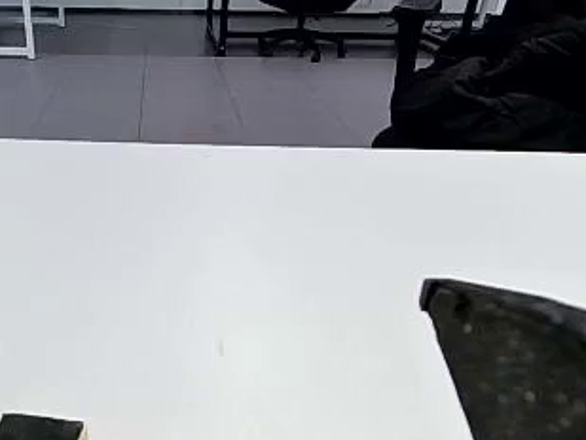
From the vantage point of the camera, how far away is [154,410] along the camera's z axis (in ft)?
0.59

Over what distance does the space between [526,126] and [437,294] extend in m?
1.07

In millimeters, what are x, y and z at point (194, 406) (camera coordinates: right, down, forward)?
(-32, 61, 184)

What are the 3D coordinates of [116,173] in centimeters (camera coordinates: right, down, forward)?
(-10.2, -2.7, 32.3)

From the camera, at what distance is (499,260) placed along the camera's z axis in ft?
0.99

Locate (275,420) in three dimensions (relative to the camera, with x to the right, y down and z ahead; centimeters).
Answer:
(-0.6, 6.4, 18.5)

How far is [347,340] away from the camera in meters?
0.22

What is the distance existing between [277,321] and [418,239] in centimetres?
10.8

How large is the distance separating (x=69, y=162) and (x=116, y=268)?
11.6 cm

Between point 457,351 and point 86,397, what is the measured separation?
0.13 meters

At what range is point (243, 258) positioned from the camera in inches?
10.34

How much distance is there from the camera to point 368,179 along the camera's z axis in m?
0.36

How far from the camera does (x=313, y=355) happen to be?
0.21m

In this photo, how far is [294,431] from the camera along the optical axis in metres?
0.18

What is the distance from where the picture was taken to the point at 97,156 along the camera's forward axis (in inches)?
13.46

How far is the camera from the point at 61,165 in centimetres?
32.0
